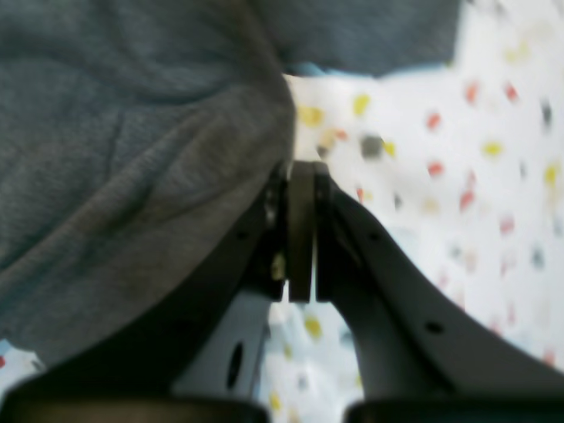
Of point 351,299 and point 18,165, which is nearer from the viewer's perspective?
point 351,299

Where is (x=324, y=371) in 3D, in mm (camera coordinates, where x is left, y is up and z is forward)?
(-24, -91, 181)

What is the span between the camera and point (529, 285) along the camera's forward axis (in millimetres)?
162

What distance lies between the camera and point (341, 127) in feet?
0.540

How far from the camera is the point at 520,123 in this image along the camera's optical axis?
0.155 meters

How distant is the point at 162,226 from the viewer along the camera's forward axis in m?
0.173

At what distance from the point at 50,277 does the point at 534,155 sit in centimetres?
26.3

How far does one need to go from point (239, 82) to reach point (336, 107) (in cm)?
5.0

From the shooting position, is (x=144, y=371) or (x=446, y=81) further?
(x=446, y=81)

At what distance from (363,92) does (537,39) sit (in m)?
0.090

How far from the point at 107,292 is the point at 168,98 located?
0.352ft

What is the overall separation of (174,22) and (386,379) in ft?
0.555

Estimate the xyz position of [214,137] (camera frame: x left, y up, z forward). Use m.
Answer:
(0.033, 0.036, 0.161)

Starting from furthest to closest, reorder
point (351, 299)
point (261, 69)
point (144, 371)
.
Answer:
point (261, 69), point (351, 299), point (144, 371)

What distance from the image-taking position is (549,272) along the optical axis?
161 mm

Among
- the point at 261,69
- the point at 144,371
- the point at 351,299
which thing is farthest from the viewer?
the point at 261,69

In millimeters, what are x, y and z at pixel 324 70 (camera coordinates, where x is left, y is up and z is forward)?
(-22, 71, 162)

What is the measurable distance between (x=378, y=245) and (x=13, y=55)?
197mm

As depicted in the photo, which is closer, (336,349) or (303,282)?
(303,282)

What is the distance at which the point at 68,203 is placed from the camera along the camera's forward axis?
0.571ft

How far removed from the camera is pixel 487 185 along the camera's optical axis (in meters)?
0.160

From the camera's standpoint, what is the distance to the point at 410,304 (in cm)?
6.1

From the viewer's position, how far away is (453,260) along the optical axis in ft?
0.544
